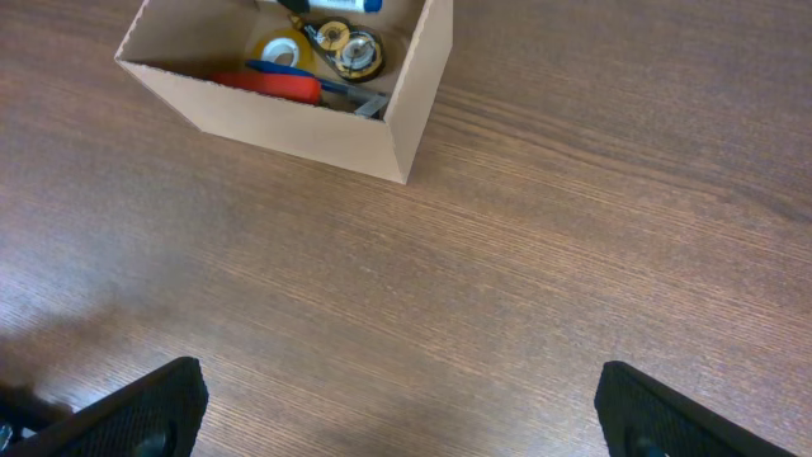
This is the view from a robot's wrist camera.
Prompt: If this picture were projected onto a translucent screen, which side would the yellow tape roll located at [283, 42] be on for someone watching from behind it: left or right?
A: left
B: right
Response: B

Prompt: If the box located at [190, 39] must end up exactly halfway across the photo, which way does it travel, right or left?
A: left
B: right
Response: B

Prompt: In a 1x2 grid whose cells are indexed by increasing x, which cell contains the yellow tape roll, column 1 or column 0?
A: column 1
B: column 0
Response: B

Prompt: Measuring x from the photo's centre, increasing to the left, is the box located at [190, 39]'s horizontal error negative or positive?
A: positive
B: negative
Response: A

